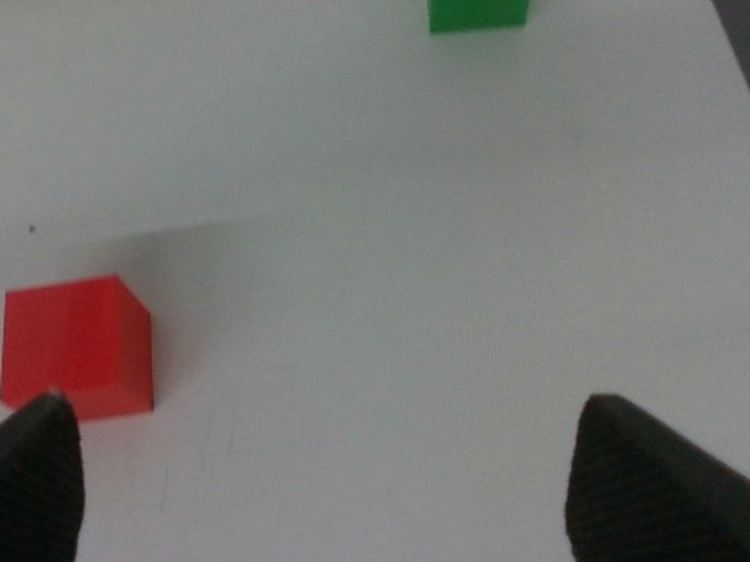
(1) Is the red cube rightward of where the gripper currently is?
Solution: No
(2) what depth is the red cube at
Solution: That's 338 millimetres.
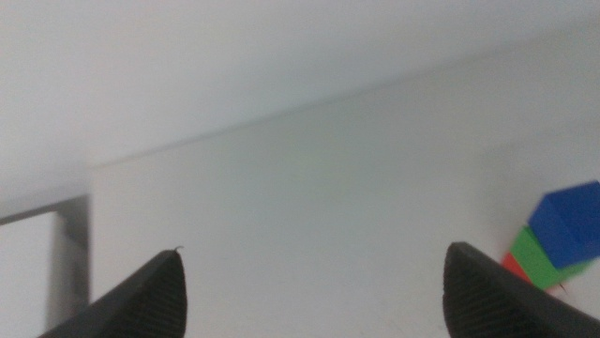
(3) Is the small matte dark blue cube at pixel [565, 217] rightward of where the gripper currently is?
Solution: Yes
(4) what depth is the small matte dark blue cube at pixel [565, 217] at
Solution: That's 354 millimetres.
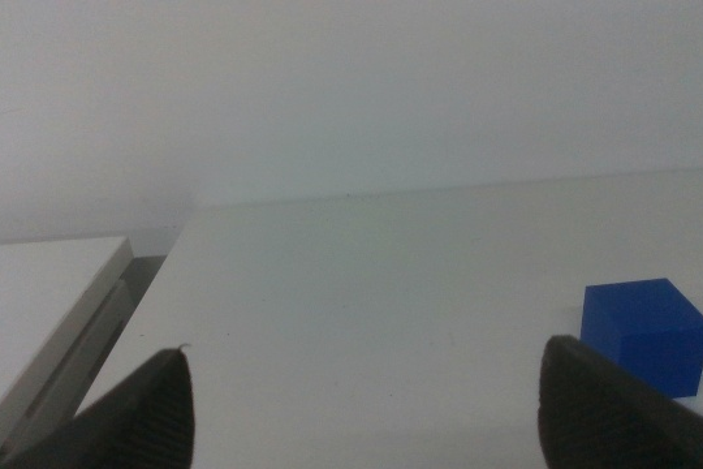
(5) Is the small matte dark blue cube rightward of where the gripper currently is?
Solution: Yes
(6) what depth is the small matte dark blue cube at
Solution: That's 315 millimetres.
